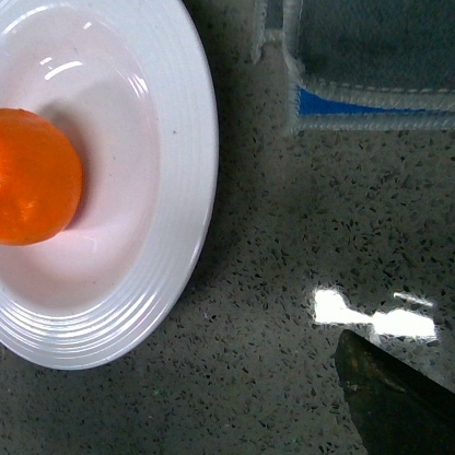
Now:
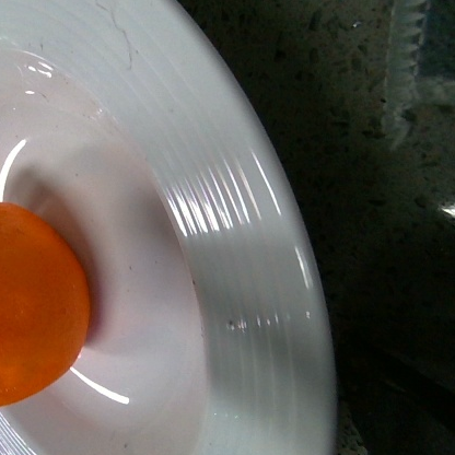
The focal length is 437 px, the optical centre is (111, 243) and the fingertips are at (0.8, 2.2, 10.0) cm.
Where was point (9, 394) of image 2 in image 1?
[24, 226]
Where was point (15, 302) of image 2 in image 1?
[41, 159]
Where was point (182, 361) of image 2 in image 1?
[140, 210]
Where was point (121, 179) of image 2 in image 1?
[118, 100]
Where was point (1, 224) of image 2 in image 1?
[35, 119]
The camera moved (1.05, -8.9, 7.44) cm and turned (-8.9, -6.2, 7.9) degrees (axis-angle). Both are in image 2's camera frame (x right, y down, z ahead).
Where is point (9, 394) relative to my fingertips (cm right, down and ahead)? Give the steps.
Same point in image 1: (24, 226)
Lens distortion: small
Corrected for the turn = (24, 226) rotated by (8.9, 6.2, -7.9) degrees = (65, 167)
Shift in y = 167 - 394 = -227 px
Pixels from centre = 167 - 243 = -76 px
Depth = (focal length × move down - pixels from centre × move ahead) / shift = (437 × (-8.9) - (-76) × 7.44) / (-227) = (-3889.3 - (-565.44)) / (-227) = -3323.86 / (-227) = 14.6 cm
Right of the camera = (x - centre x) × depth / focal length = (9 - 111) × 14.6 / 437 = -3.4 cm
Down from the camera = (y - centre y) × depth / focal length = (394 - 243) × 14.6 / 437 = 5.0 cm
From the fingertips = (right, down, depth) - fingertips = (-3.4, 5.0, 14.6) - (0.8, 2.2, 10.0) = (-4.2, 2.8, 4.6) cm
Would the fingertips close on that exact spot? no
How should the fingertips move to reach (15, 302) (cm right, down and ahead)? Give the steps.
Same point in image 1: (41, 159)
Lens distortion: small
Corrected for the turn = (41, 159) rotated by (8.9, 6.2, -7.9) degrees = (71, 95)
Shift in y = 95 - 302 = -207 px
Pixels from centre = 95 - 243 = -148 px
Depth = (focal length × move down - pixels from centre × move ahead) / shift = (437 × (-8.9) - (-148) × 7.44) / (-207) = (-3889.3 - (-1101.12)) / (-207) = -2788.18 / (-207) = 13.5 cm
Right of the camera = (x - centre x) × depth / focal length = (15 - 111) × 13.5 / 437 = -3.0 cm
Down from the camera = (y - centre y) × depth / focal length = (302 - 243) × 13.5 / 437 = 1.8 cm
From the fingertips = (right, down, depth) - fingertips = (-3.0, 1.8, 13.5) - (0.8, 2.2, 10.0) = (-3.8, -0.4, 3.5) cm
Would the fingertips close on that exact spot? no
